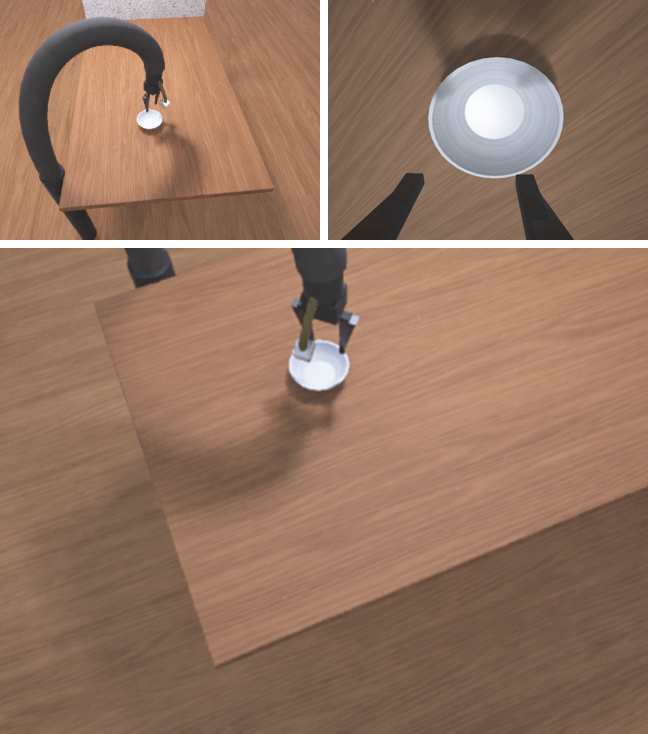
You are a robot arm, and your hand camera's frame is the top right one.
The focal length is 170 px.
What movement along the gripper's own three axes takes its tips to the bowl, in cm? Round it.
2 cm right, then 0 cm up, then 9 cm forward
